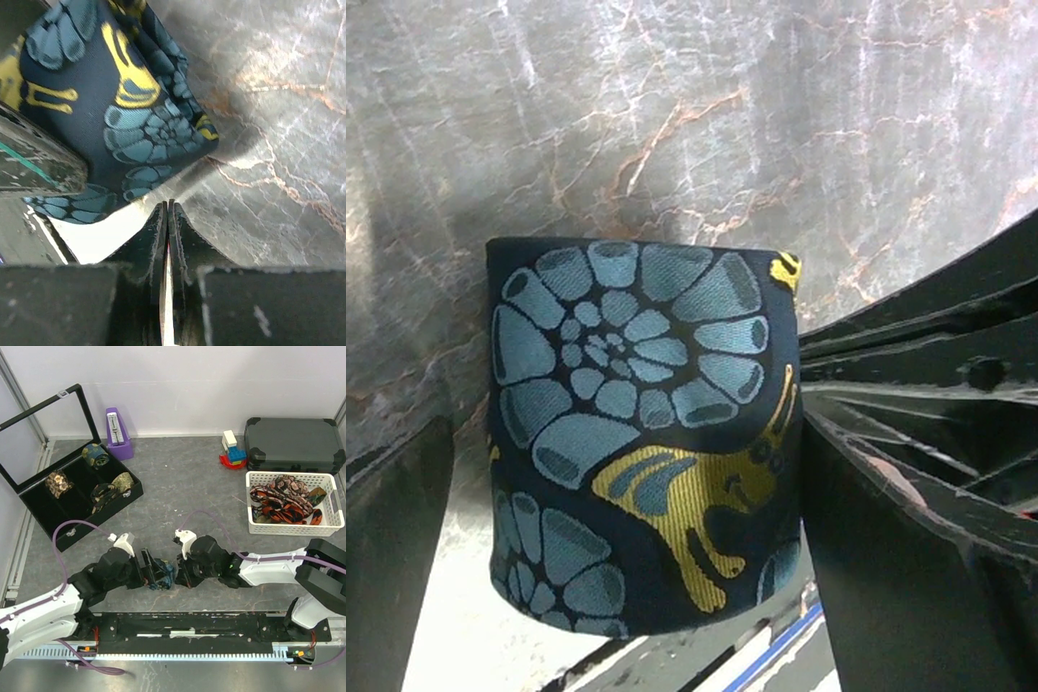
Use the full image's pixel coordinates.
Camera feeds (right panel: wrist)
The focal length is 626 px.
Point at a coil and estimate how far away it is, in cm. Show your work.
Location: (641, 431)
Endpoints: (647, 243), (651, 635)
Apparent size = sqrt((651 - 647)^2 + (635 - 243)^2) = 392 px
Physical size: about 7.2 cm
Depth = focal length * physical size / apparent size = 626 * 7.2 / 392 = 11.5 cm
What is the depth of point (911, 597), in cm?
8.5
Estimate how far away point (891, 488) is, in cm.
9.5
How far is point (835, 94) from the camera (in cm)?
23.5
